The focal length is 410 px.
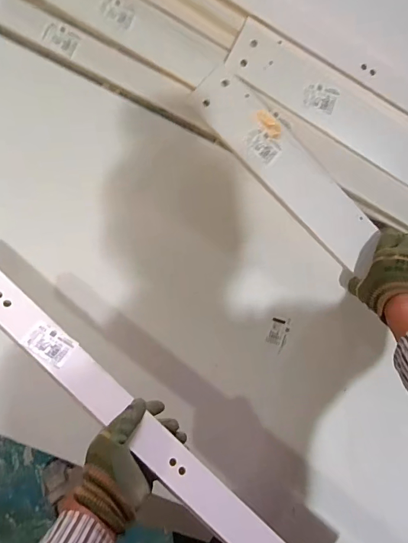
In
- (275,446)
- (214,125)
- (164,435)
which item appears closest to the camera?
(164,435)

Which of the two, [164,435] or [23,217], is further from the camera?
[23,217]

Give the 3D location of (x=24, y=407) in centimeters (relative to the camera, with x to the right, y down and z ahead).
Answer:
(-29.8, 22.9, 69.9)

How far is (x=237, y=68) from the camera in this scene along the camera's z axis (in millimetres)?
619

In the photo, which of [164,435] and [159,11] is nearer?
[164,435]

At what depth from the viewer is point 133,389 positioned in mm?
670

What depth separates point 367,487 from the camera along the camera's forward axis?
69.2cm

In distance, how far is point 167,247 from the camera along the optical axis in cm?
68.8

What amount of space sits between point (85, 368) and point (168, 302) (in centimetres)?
18.9

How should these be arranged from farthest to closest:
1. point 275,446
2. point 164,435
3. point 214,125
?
point 275,446 > point 214,125 > point 164,435

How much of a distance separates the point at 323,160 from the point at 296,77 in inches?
5.13

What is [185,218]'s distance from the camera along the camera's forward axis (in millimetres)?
689

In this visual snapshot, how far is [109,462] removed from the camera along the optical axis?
1.533 ft

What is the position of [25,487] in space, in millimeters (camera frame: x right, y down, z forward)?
(-516, 634, 1210)

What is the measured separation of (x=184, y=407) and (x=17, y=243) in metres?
0.375

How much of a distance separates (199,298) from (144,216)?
0.537 feet

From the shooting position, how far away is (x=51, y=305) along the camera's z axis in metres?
0.651

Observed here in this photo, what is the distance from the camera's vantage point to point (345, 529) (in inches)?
27.12

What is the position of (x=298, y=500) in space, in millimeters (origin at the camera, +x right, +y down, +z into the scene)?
(166, 401, 687)

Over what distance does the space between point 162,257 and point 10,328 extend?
9.88 inches

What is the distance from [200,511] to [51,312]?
36.0cm

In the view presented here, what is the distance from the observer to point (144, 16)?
668 mm
